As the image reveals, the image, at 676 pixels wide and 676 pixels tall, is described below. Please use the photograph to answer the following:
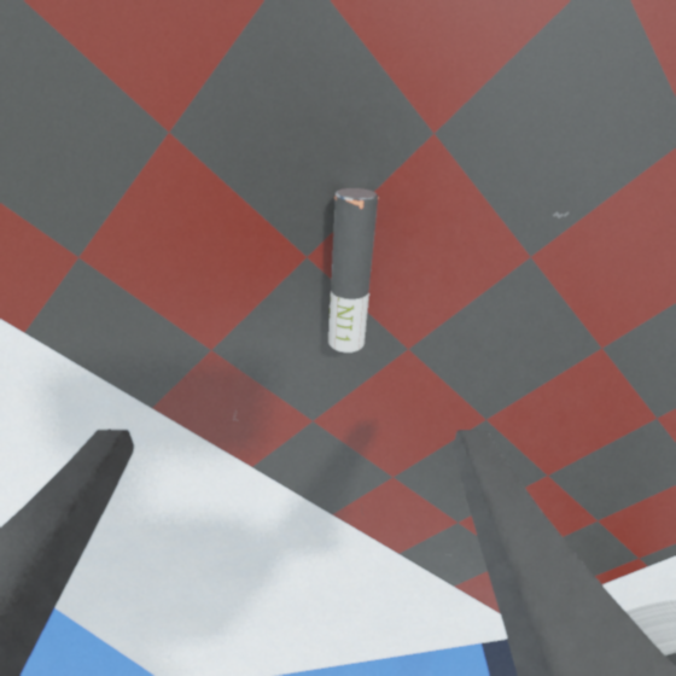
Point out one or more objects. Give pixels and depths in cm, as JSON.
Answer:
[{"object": "battery", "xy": [351, 267], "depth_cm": 10.8}]

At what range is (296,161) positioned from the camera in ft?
0.340

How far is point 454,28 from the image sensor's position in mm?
90

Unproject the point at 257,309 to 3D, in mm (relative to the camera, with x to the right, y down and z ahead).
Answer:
(-24, -8, 126)

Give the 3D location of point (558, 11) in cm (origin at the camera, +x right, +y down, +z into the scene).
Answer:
(4.6, -6.8, 8.8)

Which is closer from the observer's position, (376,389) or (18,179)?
(18,179)

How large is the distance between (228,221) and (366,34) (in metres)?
0.053

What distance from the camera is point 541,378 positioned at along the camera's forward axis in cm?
14.3

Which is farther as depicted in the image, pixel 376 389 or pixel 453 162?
pixel 376 389

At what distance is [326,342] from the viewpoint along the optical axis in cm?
13.3

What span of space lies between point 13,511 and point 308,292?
164mm

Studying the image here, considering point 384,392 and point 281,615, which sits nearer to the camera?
point 384,392

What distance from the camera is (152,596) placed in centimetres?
22.0

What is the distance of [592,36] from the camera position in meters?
0.091

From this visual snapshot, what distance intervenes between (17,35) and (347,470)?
157 mm

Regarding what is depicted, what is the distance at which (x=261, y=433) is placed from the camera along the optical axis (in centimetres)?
15.5

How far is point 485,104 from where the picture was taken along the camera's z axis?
0.098 m

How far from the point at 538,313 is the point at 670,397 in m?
0.066
